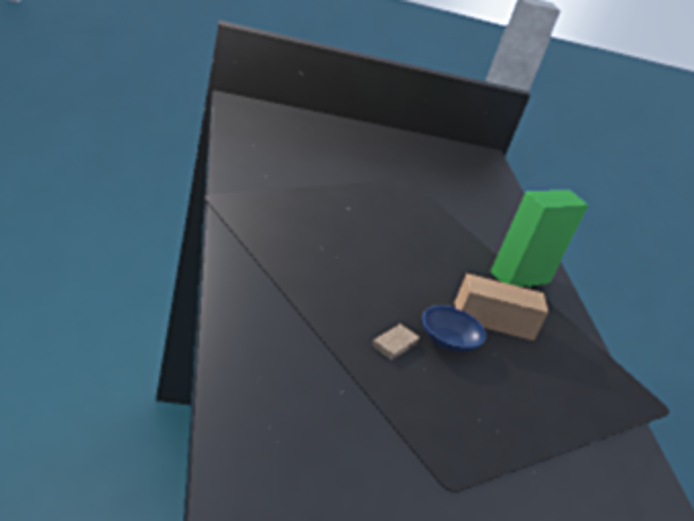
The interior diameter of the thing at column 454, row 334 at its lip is 0.077 meters.
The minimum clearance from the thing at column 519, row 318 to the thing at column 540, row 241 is 0.070 meters.
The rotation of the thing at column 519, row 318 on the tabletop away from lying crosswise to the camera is 3 deg.
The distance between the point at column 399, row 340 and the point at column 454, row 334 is 0.091 meters.
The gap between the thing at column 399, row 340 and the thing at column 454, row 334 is 0.011 meters.
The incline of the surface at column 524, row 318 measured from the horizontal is 89 deg.
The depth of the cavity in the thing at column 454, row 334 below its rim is 0.020 meters.
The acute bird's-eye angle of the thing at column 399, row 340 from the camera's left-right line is 51 deg.
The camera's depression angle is 31 deg.
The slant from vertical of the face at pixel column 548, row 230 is 0 deg.
